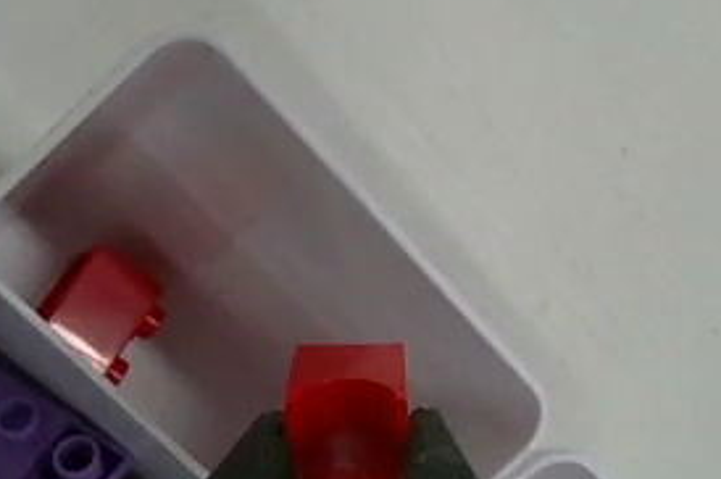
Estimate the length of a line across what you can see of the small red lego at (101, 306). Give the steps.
Real span ≈ 2.4 cm
Opposite edges: (64, 277), (143, 339)
Span in the image = √((143 - 64)² + (339 - 277)²) = 100 px
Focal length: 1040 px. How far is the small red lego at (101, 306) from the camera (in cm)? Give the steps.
Distance from the camera = focal length × real span / span in the image = 1040 × 2.4 / 100 = 25.0 cm
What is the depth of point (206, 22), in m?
0.30
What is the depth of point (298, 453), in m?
0.14
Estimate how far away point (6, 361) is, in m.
0.22
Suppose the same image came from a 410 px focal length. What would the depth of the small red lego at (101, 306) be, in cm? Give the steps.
Distance from the camera = focal length × real span / span in the image = 410 × 2.4 / 100 = 9.8 cm
